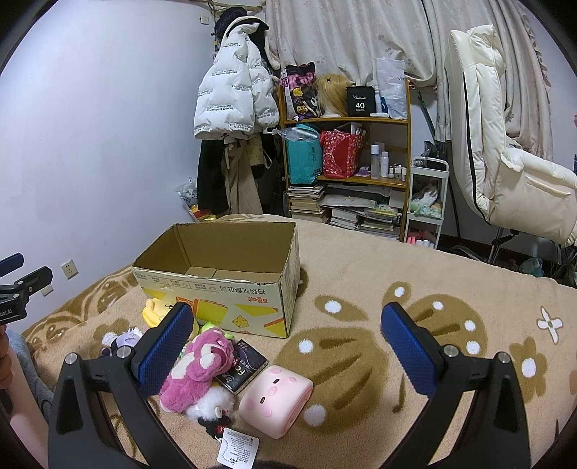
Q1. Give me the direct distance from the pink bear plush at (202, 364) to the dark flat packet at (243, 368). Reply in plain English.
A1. approx 0.068 meters

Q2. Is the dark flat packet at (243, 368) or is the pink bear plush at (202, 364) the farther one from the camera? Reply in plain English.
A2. I think the dark flat packet.

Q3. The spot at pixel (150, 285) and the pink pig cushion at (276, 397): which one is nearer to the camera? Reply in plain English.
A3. Should be the pink pig cushion at (276, 397).

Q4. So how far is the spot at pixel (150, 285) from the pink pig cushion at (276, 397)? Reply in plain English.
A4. It comes to 0.243 meters.

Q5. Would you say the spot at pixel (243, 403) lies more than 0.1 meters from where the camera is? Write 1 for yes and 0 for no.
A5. 1

